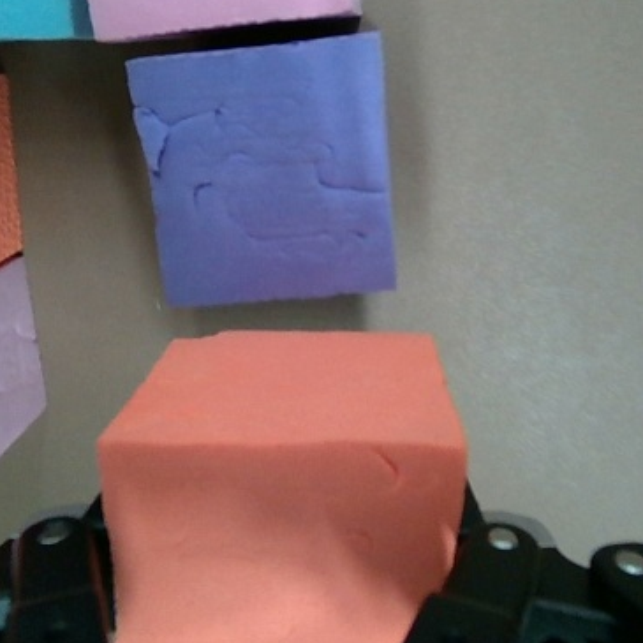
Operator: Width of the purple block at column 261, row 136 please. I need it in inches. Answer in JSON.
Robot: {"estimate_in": 2.2}
